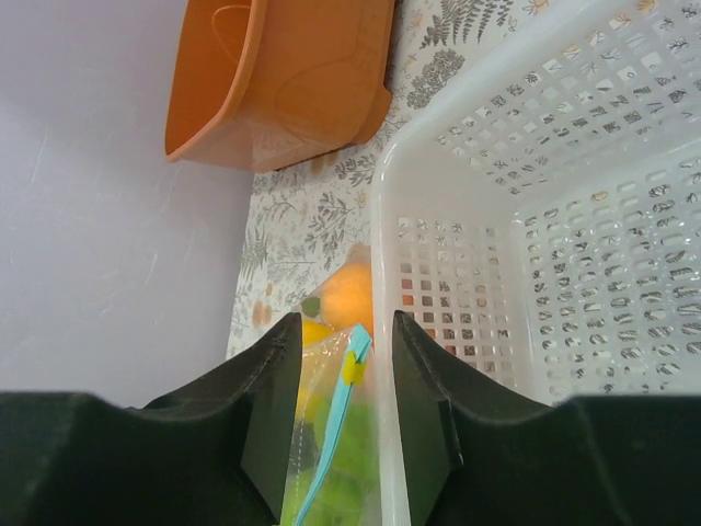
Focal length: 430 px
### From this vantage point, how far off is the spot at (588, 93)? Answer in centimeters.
roughly 21.7 cm

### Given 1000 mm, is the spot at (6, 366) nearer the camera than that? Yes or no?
yes

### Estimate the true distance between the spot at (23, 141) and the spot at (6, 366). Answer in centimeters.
roughly 33.9 cm

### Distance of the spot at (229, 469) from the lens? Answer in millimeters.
roughly 62 mm

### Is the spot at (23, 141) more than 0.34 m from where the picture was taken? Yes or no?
yes

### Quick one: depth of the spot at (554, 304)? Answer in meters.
roughly 0.278 m

